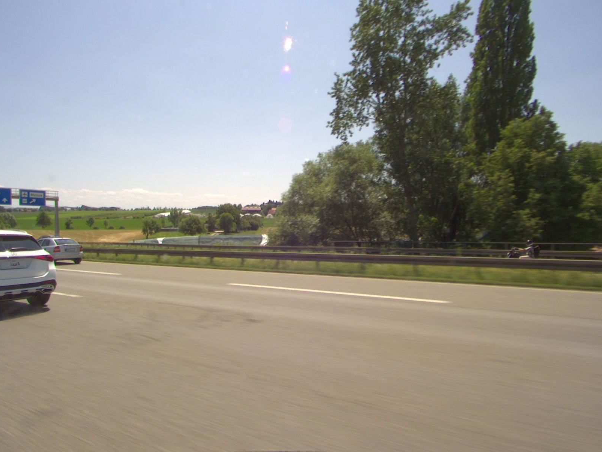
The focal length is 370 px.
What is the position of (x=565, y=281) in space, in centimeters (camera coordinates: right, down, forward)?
(773, 157, 1129)

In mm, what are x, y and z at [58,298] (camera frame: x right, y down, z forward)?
(-4493, 1297, 6577)

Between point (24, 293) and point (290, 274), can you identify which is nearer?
point (24, 293)

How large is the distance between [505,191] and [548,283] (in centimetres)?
2057

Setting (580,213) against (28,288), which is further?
(580,213)

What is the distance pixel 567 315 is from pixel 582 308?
1.11 metres

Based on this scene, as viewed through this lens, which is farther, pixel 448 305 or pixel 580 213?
pixel 580 213

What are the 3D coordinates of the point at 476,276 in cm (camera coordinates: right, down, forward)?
(571, 159, 1239)

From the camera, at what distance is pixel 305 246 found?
123 feet

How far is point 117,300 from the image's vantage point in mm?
8514

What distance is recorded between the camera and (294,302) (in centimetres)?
844

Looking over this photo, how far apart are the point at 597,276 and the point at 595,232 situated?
819 inches

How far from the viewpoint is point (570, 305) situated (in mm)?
8541

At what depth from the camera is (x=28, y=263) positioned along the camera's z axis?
5963 mm

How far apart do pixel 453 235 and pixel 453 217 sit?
619 cm

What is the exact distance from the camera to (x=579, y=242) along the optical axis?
30.1 metres

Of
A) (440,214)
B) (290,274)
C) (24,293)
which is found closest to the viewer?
(24,293)

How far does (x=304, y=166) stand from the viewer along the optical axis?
43.4m

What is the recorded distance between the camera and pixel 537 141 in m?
31.5

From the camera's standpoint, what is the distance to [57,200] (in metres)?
61.1

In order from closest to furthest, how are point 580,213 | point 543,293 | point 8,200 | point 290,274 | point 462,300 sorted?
1. point 462,300
2. point 543,293
3. point 290,274
4. point 580,213
5. point 8,200

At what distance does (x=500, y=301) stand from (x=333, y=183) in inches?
1135

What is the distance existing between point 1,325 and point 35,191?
64919 millimetres
